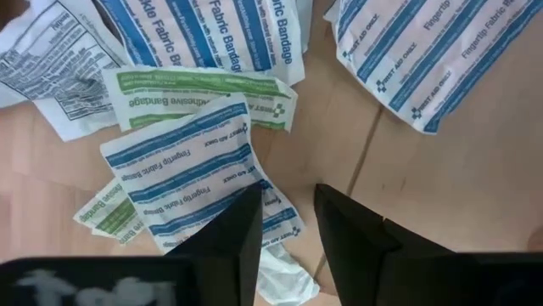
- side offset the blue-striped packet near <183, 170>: left 39 mm
